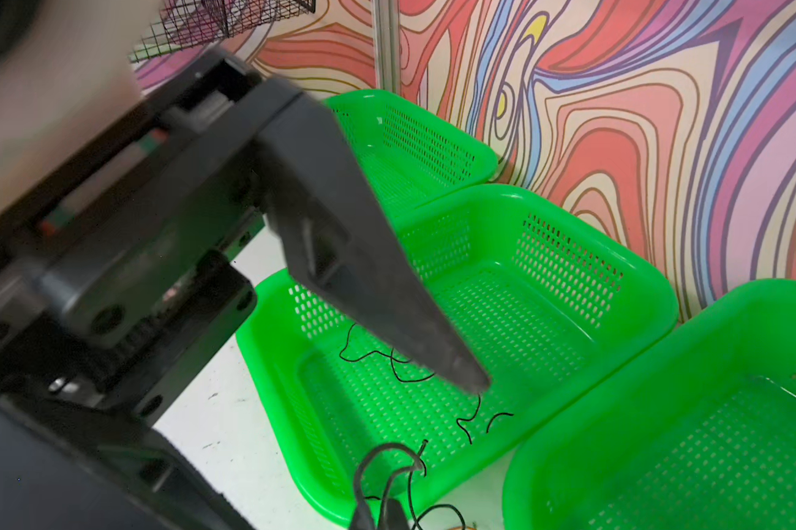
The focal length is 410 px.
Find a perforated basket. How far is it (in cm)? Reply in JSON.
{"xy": [556, 303], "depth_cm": 48.8}
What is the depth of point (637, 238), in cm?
50.2
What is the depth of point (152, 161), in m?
0.090
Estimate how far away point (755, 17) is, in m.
0.346
